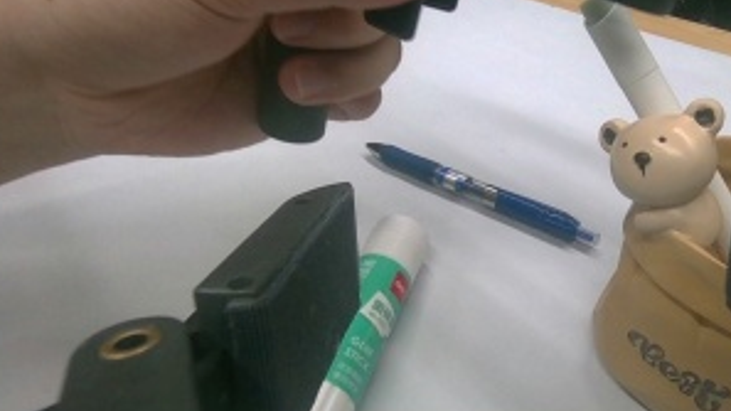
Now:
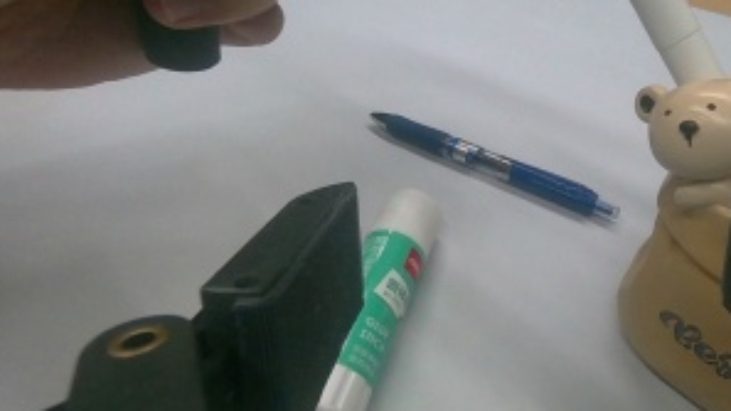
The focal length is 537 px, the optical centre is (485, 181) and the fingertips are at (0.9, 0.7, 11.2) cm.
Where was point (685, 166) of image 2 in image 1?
[641, 193]
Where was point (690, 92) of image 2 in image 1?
[644, 125]
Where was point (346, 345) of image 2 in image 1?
[331, 362]
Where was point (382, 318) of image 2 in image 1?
[367, 338]
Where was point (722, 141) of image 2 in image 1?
[673, 171]
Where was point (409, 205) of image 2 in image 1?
[398, 231]
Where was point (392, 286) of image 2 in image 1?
[378, 308]
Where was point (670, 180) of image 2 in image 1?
[633, 207]
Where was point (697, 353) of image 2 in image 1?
[661, 370]
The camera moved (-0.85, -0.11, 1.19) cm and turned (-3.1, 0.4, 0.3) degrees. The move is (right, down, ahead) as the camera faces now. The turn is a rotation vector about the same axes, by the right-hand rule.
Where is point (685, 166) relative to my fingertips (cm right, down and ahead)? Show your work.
In image 1: (641, 193)
Lens distortion: small
Without the rotation = (641, 193) rotated by (3.1, -0.4, -0.3) degrees = (637, 163)
Shift in x = 637 − 685 = -48 px
Pixels from centre = 637 − 485 = 152 px
Depth = (focal length × move right − pixels from centre × move ahead) ÷ shift = (537 × (-0.85) − 152 × 1.19) ÷ (-48) = (-456.45 − 180.88) ÷ (-48) = -637.33 ÷ (-48) = 13.3 cm
Right of the camera = (x − centre x) × depth ÷ focal length = (685 − 485) × 13.3 ÷ 537 = 5.0 cm
Down from the camera = (y − centre y) × depth ÷ focal length = (166 − 181) × 13.3 ÷ 537 = -0.4 cm
Offset = (right, down, depth) − fingertips = (5.0, -0.4, 13.3) − (0.9, 0.7, 11.2) = (4.1, -1.1, 2.1) cm
Would the fingertips close on that exact spot? no
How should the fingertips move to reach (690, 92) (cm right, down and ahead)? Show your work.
In image 1: (644, 125)
Lens distortion: small
Without the rotation = (644, 125) rotated by (3.1, -0.4, -0.3) degrees = (641, 95)
Shift in x = 641 − 690 = -49 px
Pixels from centre = 641 − 485 = 156 px
Depth = (focal length × move right − pixels from centre × move ahead) ÷ shift = (537 × (-0.85) − 156 × 1.19) ÷ (-49) = (-456.45 − 185.64) ÷ (-49) = -642.09 ÷ (-49) = 13.1 cm
Right of the camera = (x − centre x) × depth ÷ focal length = (690 − 485) × 13.1 ÷ 537 = 5.0 cm
Down from the camera = (y − centre y) × depth ÷ focal length = (92 − 181) × 13.1 ÷ 537 = -2.2 cm
Offset = (right, down, depth) − fingertips = (5.0, -2.2, 13.1) − (0.9, 0.7, 11.2) = (4.1, -2.9, 1.9) cm
Would the fingertips close on that exact spot? no
